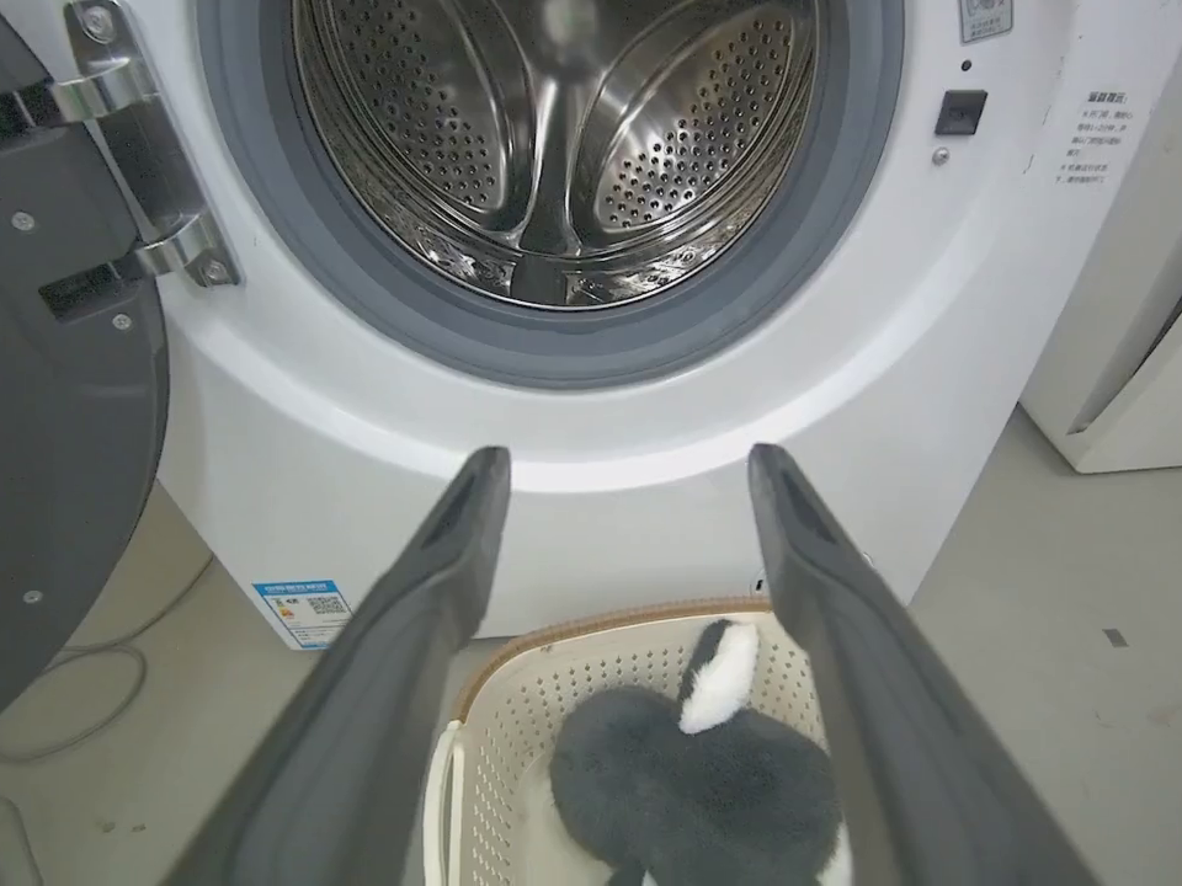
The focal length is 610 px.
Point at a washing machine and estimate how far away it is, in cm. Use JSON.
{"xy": [293, 244], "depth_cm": 33.5}
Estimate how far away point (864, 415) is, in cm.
42.4
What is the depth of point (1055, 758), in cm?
52.1
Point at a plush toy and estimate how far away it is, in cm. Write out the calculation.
Position in the image: (692, 783)
Endpoints: (590, 851), (801, 733)
Apparent size = sqrt((801 - 590)^2 + (851 - 733)^2) = 242 px
Physical size: about 17.4 cm
Distance = focal length * physical size / apparent size = 610 * 17.4 / 242 = 43.9 cm
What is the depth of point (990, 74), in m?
0.302
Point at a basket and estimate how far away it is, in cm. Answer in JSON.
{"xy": [495, 844], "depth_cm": 42.7}
